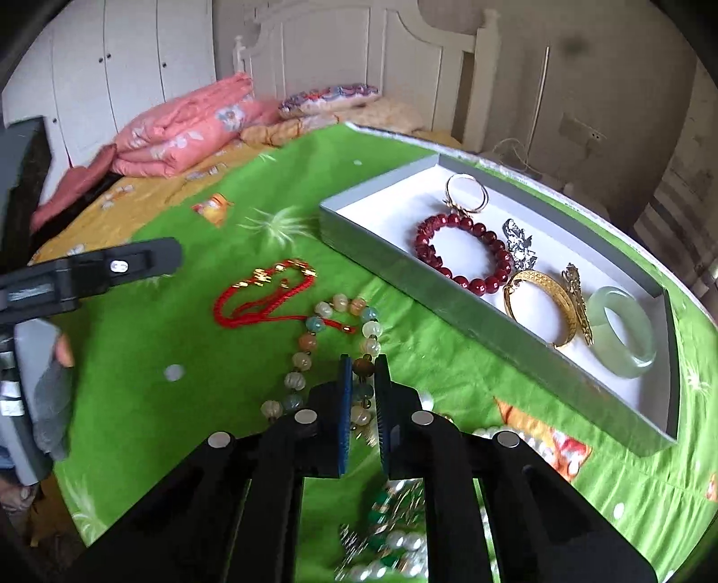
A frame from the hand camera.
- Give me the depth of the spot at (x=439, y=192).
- Depth: 0.255 meters.
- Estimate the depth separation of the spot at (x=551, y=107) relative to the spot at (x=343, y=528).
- I'd say 0.506 meters.
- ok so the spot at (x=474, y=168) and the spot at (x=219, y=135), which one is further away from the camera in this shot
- The spot at (x=219, y=135) is further away.
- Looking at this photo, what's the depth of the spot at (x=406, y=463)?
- The spot at (x=406, y=463) sits about 0.061 meters away.
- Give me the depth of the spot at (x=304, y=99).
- The spot at (x=304, y=99) sits about 0.732 meters away.
